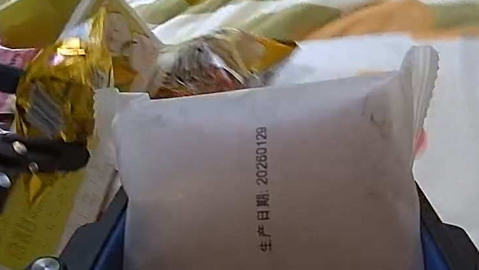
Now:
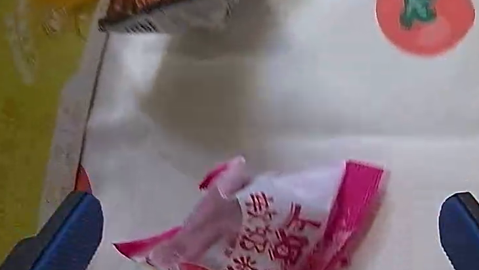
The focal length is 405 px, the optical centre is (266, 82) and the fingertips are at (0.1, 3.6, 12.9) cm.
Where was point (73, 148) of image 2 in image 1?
[97, 197]
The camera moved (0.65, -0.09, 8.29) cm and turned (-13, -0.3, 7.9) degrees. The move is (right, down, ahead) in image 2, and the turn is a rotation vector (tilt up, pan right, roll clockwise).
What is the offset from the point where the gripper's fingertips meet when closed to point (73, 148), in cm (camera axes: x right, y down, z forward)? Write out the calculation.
In image 1: (97, 197)
Lens distortion: too large to triangulate
Depth ≈ 27.9 cm
Right of the camera ≈ -14.6 cm
Down from the camera ≈ 5.0 cm
From the fingertips = (right, down, depth) − fingertips = (-14.6, 5.0, 27.9) − (0.1, 3.6, 12.9) = (-14.7, 1.4, 15.0) cm
If I closed now, would that point be between the fingertips? no
